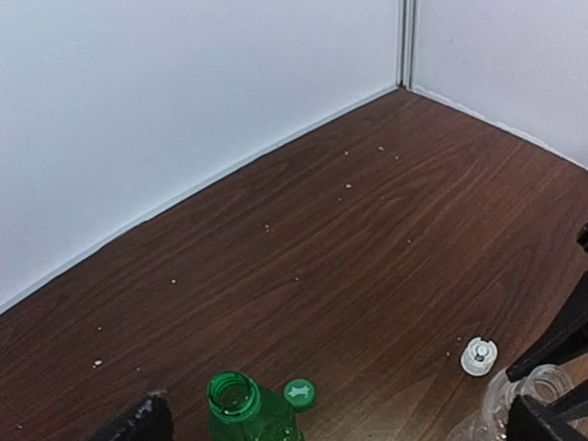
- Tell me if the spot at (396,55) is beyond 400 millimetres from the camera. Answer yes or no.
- yes
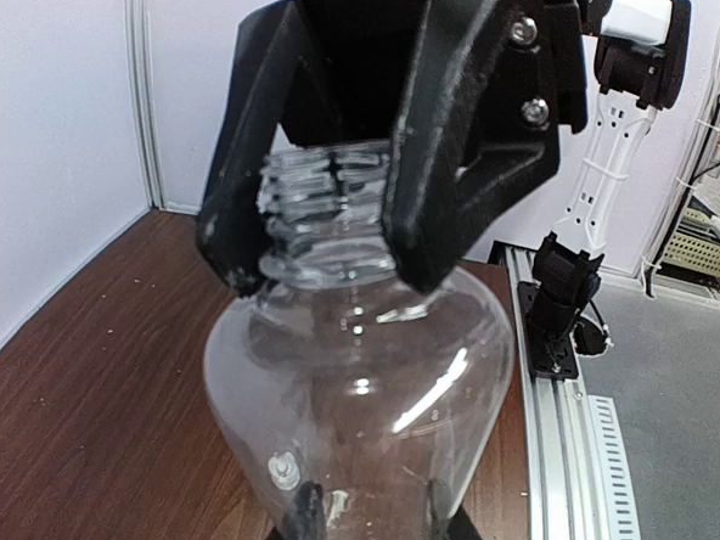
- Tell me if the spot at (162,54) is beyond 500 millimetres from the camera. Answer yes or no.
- yes
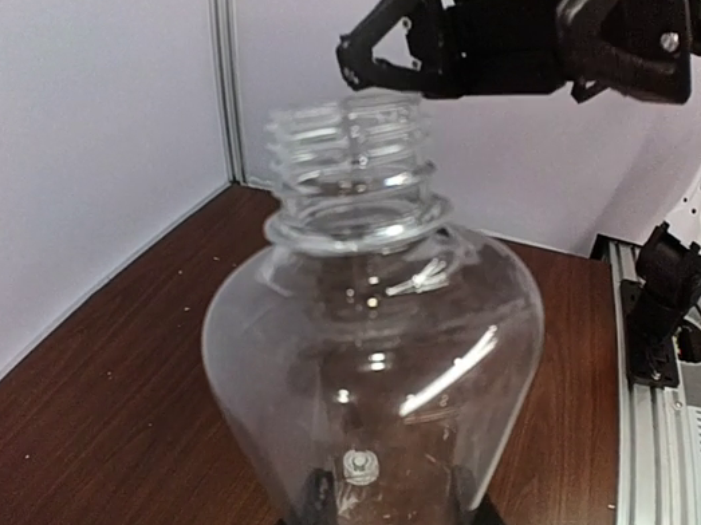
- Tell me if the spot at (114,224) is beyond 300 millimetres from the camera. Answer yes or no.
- yes
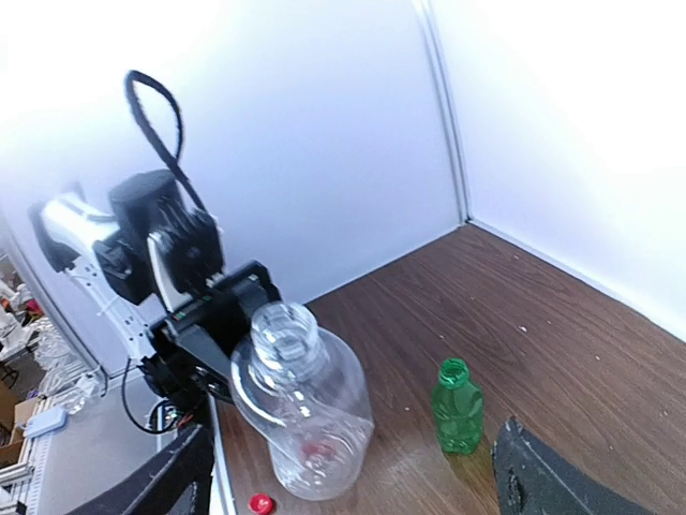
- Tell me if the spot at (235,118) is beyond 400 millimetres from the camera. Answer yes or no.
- yes
